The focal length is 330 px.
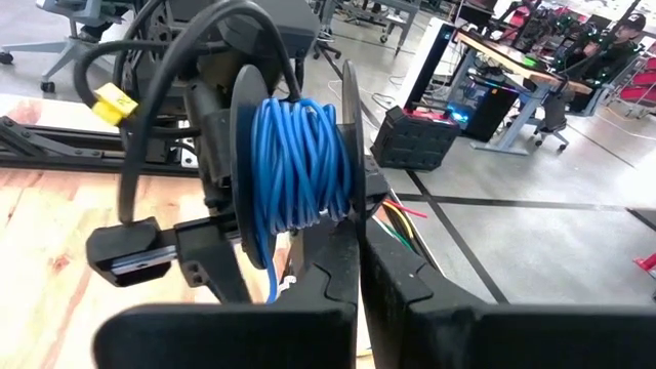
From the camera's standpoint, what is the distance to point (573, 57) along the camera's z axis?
284.3 cm

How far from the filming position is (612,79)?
302.1 centimetres

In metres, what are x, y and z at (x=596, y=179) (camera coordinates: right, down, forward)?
(2.643, -0.012, 3.194)

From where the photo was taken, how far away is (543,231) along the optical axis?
2.182 m

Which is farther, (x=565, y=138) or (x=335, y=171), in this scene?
(x=565, y=138)

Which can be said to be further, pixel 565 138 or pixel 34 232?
pixel 565 138

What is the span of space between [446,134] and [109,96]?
2285 mm

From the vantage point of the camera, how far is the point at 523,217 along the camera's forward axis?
2.254m

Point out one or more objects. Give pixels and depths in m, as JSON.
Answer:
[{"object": "black round spool", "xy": [246, 195], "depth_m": 0.106}]

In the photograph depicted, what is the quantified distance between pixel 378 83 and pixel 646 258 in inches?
104.29

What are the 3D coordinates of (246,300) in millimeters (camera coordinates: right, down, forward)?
(-46, 68, 188)

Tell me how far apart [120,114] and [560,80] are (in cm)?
325.6

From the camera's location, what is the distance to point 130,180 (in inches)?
5.17

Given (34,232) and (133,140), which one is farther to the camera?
(34,232)

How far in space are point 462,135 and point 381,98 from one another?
34.03 inches

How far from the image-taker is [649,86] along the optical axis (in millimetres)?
4934

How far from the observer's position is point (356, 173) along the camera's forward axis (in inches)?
4.11

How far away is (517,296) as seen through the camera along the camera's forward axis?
1621 mm
